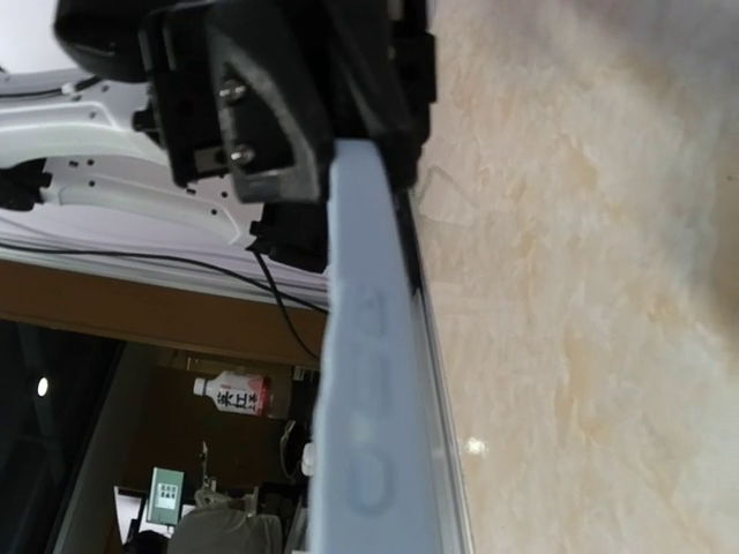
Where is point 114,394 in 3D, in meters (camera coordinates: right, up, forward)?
(-2.695, -1.263, 6.030)

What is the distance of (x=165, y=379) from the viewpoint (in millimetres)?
6239

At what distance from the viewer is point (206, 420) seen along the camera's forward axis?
5.923 m

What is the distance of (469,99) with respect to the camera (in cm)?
44.4

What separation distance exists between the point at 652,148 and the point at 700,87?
0.030 m

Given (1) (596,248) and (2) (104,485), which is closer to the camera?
(1) (596,248)

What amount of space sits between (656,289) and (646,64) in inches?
3.57

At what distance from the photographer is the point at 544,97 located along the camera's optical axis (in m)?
0.303

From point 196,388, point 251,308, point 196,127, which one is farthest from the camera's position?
point 251,308

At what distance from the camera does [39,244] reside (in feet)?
2.697

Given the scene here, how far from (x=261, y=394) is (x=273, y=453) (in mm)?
4787

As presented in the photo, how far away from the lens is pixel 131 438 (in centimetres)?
587.8

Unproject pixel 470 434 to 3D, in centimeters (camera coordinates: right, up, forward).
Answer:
(6.2, -9.2, 33.4)

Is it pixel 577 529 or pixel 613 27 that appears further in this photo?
pixel 613 27

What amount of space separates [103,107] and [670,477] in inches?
13.67

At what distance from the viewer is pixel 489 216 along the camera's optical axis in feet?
1.193

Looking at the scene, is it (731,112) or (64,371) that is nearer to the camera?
(731,112)

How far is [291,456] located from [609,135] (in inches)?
131.84

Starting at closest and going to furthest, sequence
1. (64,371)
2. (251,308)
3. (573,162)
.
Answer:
(573,162)
(251,308)
(64,371)

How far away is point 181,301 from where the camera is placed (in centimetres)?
173.4

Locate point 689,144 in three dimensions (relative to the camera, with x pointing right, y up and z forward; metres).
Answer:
(0.109, 0.044, 0.179)

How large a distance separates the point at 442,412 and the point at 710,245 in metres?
0.249

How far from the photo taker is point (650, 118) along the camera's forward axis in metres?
0.204
